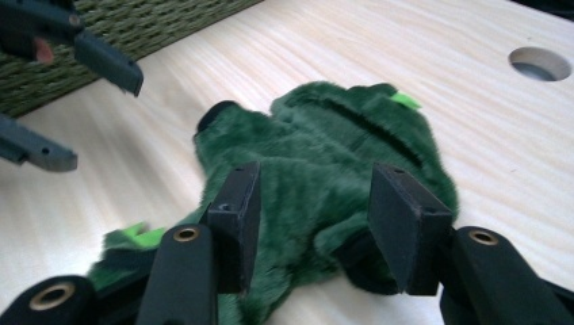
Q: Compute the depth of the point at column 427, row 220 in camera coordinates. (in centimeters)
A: Looking through the camera, the point at column 427, row 220 is about 6.8 centimeters away.
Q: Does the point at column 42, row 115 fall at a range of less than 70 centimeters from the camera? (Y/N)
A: Y.
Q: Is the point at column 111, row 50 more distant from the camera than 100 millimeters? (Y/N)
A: Y.
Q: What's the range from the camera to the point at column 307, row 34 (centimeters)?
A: The camera is separated from the point at column 307, row 34 by 31.9 centimeters.
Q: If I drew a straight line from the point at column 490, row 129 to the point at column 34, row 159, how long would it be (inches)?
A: Measured in 3D, the distance from the point at column 490, row 129 to the point at column 34, row 159 is 11.8 inches.
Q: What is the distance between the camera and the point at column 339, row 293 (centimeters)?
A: From where the picture was taken, the point at column 339, row 293 is about 17.3 centimeters away.
